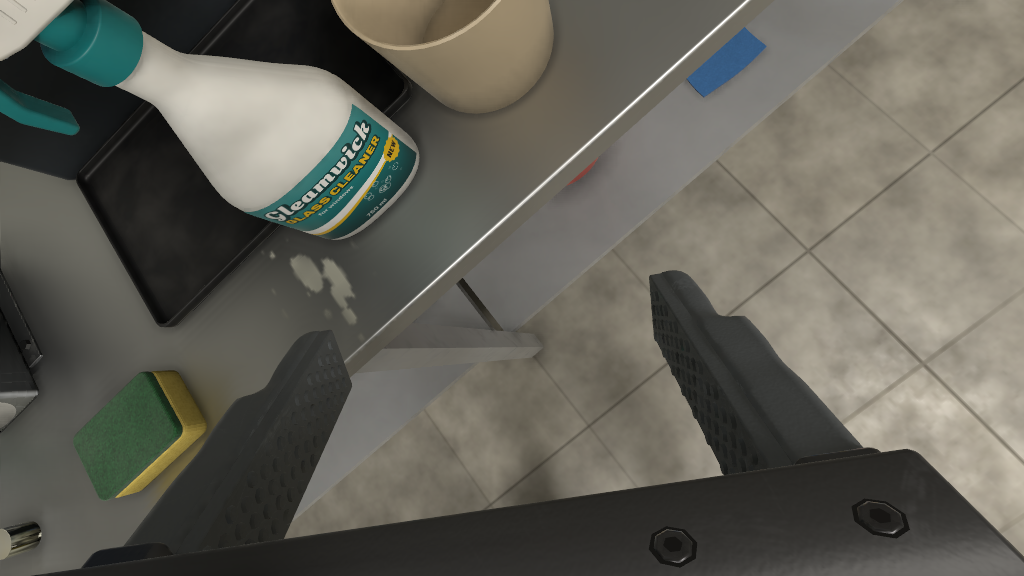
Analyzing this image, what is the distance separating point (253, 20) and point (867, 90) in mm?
1203

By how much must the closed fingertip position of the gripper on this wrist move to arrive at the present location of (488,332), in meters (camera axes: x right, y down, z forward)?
(-0.036, 0.065, 0.784)

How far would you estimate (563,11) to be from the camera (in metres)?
0.399

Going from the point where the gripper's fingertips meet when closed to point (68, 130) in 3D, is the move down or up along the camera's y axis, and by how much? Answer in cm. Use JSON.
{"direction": "up", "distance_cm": 8.3}

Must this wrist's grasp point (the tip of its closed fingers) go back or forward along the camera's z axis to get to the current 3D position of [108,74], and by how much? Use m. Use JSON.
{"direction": "forward", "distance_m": 0.069}

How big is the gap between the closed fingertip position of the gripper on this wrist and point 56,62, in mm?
213

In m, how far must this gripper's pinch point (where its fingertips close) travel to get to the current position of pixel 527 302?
0.935

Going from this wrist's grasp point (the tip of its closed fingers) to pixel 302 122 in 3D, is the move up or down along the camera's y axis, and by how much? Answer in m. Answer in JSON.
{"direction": "up", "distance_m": 0.106}

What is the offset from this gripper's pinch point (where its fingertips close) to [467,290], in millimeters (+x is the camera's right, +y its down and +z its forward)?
(-107, -6, 1187)

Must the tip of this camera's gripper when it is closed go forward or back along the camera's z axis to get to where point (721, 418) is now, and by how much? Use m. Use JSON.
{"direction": "back", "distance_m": 0.056}

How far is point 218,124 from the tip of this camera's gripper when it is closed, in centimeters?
20.8

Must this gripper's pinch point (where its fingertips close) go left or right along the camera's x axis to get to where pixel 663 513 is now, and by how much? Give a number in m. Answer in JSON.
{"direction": "right", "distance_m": 0.022}

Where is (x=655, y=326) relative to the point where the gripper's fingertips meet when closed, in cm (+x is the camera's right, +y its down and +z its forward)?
(4.4, -0.2, -0.7)

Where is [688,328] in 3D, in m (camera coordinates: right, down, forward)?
(0.039, 0.009, 0.117)

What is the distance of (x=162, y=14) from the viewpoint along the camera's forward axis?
1.456 feet

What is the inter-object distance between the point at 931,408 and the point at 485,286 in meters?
0.914

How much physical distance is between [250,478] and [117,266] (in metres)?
0.508

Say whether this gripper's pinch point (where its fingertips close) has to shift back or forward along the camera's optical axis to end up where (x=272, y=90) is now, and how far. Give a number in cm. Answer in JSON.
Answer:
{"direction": "forward", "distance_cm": 13.1}

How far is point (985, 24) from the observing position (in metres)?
1.090

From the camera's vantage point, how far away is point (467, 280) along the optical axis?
1.127m
